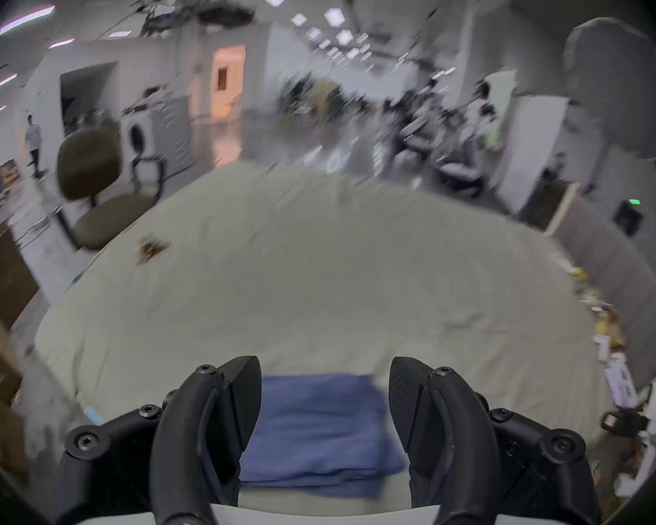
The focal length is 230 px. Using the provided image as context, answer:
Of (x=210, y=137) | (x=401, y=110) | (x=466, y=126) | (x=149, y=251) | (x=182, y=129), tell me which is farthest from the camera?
(x=401, y=110)

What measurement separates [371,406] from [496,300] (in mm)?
521

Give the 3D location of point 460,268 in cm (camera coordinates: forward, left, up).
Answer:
(63.2, -41.0, -1.9)

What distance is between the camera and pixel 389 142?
3.63 m

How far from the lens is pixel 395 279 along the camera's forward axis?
21.52 inches

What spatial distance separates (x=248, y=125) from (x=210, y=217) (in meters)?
5.13

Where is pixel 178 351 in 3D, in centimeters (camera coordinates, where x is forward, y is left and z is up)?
(32.1, 25.8, -15.4)

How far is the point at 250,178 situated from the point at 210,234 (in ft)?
1.40

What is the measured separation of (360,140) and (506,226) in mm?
4193

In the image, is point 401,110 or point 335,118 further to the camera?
point 335,118

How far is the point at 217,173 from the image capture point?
0.91m

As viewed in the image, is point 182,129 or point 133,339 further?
point 182,129

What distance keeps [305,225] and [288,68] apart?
6.76 metres

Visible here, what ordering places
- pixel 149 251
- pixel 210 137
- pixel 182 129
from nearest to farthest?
pixel 149 251 < pixel 182 129 < pixel 210 137

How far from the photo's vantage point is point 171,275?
440mm

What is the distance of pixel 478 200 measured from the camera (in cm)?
273.5

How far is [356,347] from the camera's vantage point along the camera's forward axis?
39.6 centimetres

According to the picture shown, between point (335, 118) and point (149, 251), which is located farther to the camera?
point (335, 118)

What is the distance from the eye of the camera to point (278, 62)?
4650 millimetres

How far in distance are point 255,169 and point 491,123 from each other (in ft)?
9.27

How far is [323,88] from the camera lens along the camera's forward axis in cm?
488.3

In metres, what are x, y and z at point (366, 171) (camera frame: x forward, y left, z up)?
(2.828, -0.514, 1.190)

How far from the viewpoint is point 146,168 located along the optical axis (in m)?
1.69
